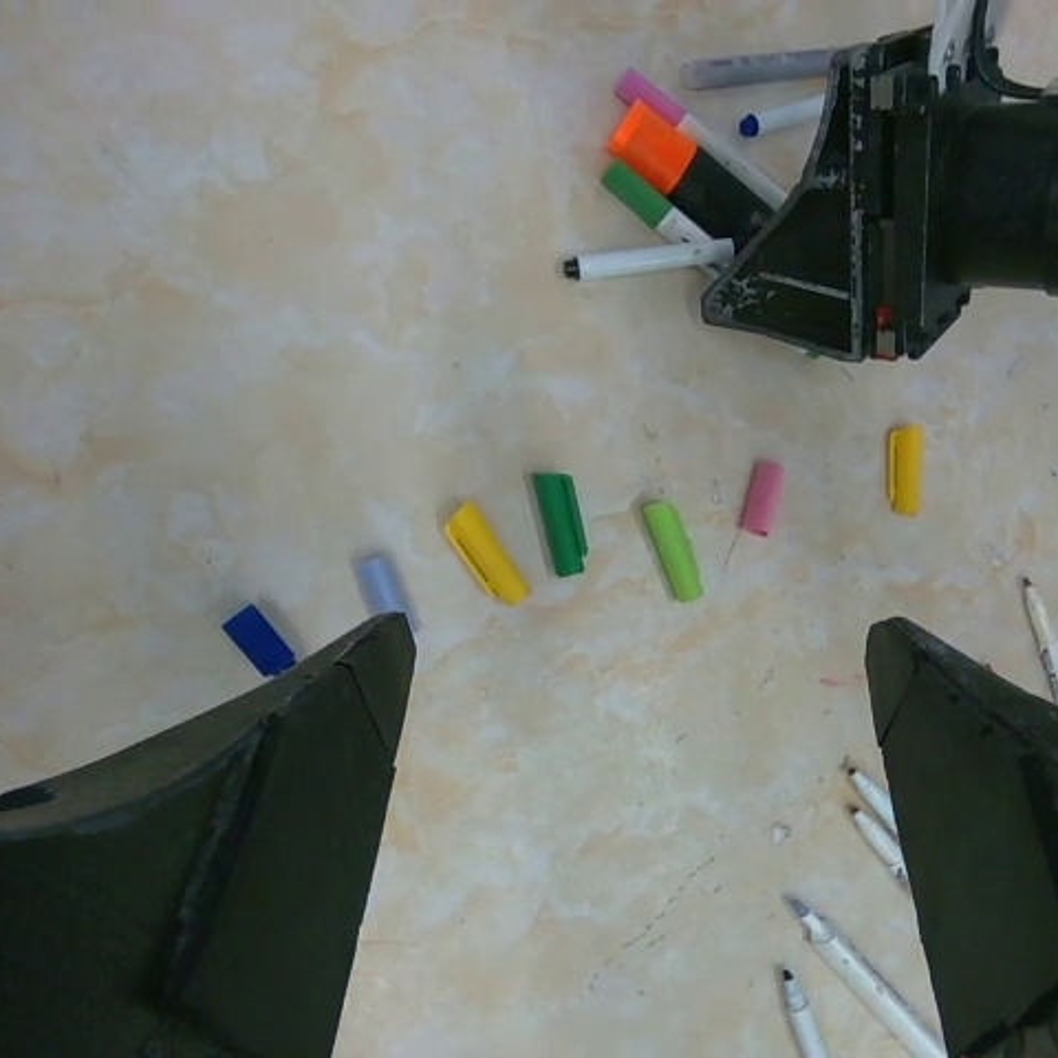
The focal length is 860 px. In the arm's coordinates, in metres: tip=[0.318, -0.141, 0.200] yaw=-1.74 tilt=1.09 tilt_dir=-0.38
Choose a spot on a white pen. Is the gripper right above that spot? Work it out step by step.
White pen: at (858, 975)
Going straight down, the gripper lands at: (466, 663)
Offset right in the image ≈ 0.169 m
Offset up in the image ≈ -0.128 m
Image right, in the arm's axes = (cos(yaw), sin(yaw)) = (cos(-1.74), sin(-1.74)) = (-0.168, -0.986)
Image up, in the arm's axes = (-sin(yaw), cos(yaw)) = (0.986, -0.168)
Move = offset right · image right + offset up · image up = 0.169 · (-0.168, -0.986) + (-0.128) · (0.986, -0.168) = (-0.155, -0.145) m
New position = tip + move = (0.318, -0.141) + (-0.155, -0.145) = (0.163, -0.286) m
Distance to move = √((-0.155)² + (-0.145)²) = 0.212 m
Lined up (within 0.02 m)? 0.212 ≥ 0.02, so no
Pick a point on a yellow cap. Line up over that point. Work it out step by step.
Yellow cap: at (472, 538)
Going straight down, the gripper lands at: (466, 663)
Offset right in the image ≈ -0.001 m
Offset up in the image ≈ 0.046 m
Image right, in the arm's axes = (cos(yaw), sin(yaw)) = (cos(-1.74), sin(-1.74)) = (-0.168, -0.986)
Image up, in the arm's axes = (-sin(yaw), cos(yaw)) = (0.986, -0.168)
Move = offset right · image right + offset up · image up = -0.001 · (-0.168, -0.986) + 0.046 · (0.986, -0.168) = (0.046, -0.007) m
New position = tip + move = (0.318, -0.141) + (0.046, -0.007) = (0.364, -0.148) m
Distance to move = √(0.046² + (-0.007)²) = 0.047 m
Already lined up (within 0.02 m)? 0.047 ≥ 0.02, so no
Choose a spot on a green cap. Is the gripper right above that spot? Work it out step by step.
Green cap: at (662, 519)
Going straight down, the gripper lands at: (466, 663)
Offset right in the image ≈ 0.075 m
Offset up in the image ≈ 0.058 m
Image right, in the arm's axes = (cos(yaw), sin(yaw)) = (cos(-1.74), sin(-1.74)) = (-0.168, -0.986)
Image up, in the arm's axes = (-sin(yaw), cos(yaw)) = (0.986, -0.168)
Move = offset right · image right + offset up · image up = 0.075 · (-0.168, -0.986) + 0.058 · (0.986, -0.168) = (0.045, -0.084) m
New position = tip + move = (0.318, -0.141) + (0.045, -0.084) = (0.363, -0.225) m
Distance to move = √(0.045² + (-0.084)²) = 0.095 m
Lined up (within 0.02 m)? 0.095 ≥ 0.02, so no
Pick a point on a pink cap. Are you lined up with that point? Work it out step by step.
Pink cap: at (765, 486)
Going straight down, the gripper lands at: (466, 663)
Offset right in the image ≈ 0.124 m
Offset up in the image ≈ 0.076 m
Image right, in the arm's axes = (cos(yaw), sin(yaw)) = (cos(-1.74), sin(-1.74)) = (-0.168, -0.986)
Image up, in the arm's axes = (-sin(yaw), cos(yaw)) = (0.986, -0.168)
Move = offset right · image right + offset up · image up = 0.124 · (-0.168, -0.986) + 0.076 · (0.986, -0.168) = (0.054, -0.135) m
New position = tip + move = (0.318, -0.141) + (0.054, -0.135) = (0.372, -0.276) m
Distance to move = √(0.054² + (-0.135)²) = 0.145 m
Lined up (within 0.02 m)? 0.145 ≥ 0.02, so no
